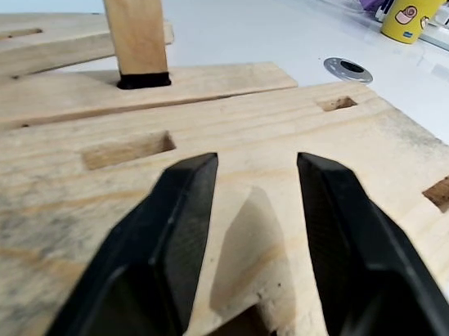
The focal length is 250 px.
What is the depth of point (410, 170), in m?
0.143
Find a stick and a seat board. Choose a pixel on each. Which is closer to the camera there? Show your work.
Stick: pixel (131, 2), depth ≈ 12.0 cm
Seat board: pixel (377, 131), depth ≈ 16.5 cm
Depths: 12.0 < 16.5
Closer to the camera: stick
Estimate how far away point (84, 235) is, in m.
0.079
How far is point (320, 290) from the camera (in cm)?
7.4
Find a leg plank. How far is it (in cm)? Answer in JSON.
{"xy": [67, 95], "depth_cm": 12.6}
